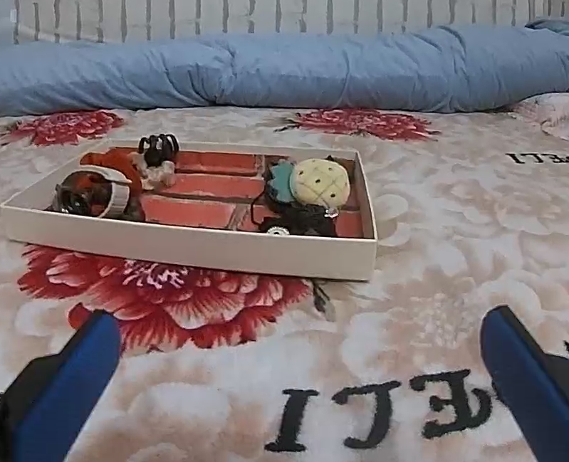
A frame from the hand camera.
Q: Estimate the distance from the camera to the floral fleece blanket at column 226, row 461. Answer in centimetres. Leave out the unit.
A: 18.0
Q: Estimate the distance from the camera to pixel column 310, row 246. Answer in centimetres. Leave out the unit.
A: 31.7
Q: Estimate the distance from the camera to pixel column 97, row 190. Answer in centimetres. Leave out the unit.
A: 38.1
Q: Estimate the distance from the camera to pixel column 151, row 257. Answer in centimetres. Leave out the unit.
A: 33.7
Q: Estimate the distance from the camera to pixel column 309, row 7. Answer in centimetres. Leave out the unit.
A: 120.7
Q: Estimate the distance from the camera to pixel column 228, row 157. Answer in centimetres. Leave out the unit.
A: 53.9
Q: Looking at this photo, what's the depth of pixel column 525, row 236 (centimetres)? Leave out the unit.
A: 37.0
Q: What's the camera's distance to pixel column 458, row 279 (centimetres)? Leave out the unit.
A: 31.8
